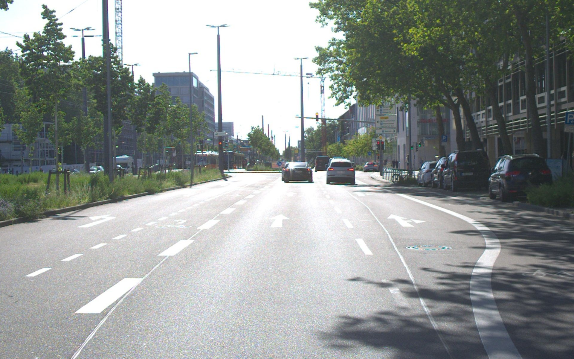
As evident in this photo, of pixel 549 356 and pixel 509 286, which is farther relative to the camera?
pixel 509 286

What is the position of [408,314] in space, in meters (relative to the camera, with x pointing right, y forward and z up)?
(1.21, 10.07, -1.35)

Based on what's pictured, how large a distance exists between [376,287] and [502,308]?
2015 mm

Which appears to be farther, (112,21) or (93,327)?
(112,21)

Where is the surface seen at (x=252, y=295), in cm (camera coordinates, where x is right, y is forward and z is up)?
(-37, 1140, -132)

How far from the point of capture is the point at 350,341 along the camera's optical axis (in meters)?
8.62

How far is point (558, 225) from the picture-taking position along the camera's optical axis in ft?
74.6

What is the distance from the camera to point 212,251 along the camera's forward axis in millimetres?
16746

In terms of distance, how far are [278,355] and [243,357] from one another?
284mm

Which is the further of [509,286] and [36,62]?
[36,62]

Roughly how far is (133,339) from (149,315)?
1.23 m

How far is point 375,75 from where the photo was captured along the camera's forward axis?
60.3 metres

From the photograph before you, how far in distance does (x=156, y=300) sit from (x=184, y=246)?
246 inches

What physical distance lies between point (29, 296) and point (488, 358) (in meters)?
5.66

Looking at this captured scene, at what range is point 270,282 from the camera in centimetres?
1251

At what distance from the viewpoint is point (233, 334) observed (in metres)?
9.08

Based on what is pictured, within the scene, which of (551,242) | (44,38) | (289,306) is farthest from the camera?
(44,38)

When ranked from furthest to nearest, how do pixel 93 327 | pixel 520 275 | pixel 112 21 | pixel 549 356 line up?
pixel 112 21 → pixel 520 275 → pixel 93 327 → pixel 549 356

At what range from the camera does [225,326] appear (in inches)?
371

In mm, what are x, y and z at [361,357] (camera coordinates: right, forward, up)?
(591, 7872, -1387)

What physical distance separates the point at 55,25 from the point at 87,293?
2220 centimetres

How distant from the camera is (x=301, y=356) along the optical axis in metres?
7.96

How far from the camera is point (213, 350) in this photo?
8.16 metres
